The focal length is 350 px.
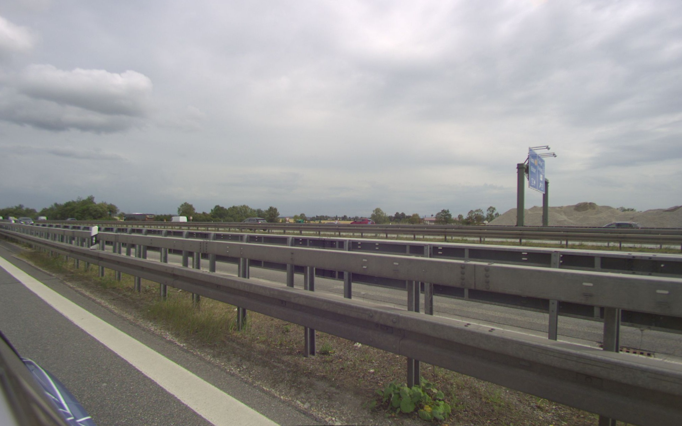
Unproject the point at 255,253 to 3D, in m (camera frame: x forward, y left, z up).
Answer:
(14.72, 3.31, -1.69)

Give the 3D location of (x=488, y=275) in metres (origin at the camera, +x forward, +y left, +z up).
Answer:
(8.97, -3.88, -1.57)

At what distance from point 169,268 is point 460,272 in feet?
27.4

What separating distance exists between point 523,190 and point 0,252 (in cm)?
3915

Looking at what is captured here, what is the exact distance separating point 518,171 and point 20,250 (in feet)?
127

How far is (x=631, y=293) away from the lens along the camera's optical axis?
689 centimetres

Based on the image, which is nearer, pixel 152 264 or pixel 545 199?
pixel 152 264

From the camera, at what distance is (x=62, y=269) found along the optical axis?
35.1ft

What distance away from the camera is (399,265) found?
1073 centimetres

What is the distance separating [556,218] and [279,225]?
2482 inches

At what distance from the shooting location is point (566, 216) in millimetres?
74523

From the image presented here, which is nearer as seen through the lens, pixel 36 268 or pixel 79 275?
pixel 79 275

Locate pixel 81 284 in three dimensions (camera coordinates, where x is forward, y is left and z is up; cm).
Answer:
(831, 597, -165)

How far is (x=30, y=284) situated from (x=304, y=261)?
23.3 ft

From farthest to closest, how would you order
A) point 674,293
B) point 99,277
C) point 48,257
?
point 48,257 > point 99,277 > point 674,293

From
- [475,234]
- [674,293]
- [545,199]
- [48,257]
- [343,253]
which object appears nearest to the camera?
[343,253]

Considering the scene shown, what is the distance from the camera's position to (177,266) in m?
10.5

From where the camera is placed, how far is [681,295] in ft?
21.6

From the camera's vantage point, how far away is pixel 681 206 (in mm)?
60825

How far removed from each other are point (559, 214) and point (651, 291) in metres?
79.8

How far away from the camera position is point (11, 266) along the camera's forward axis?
11.3 metres

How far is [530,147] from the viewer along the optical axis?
36.5 meters

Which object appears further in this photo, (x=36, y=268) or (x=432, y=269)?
(x=36, y=268)
